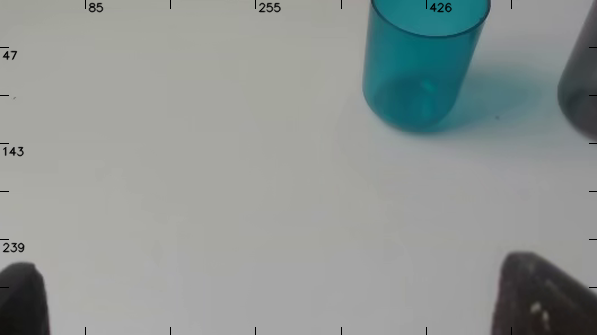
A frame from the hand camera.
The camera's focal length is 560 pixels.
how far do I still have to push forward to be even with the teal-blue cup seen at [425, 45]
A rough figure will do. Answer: 251 millimetres
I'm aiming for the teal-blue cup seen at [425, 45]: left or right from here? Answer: right
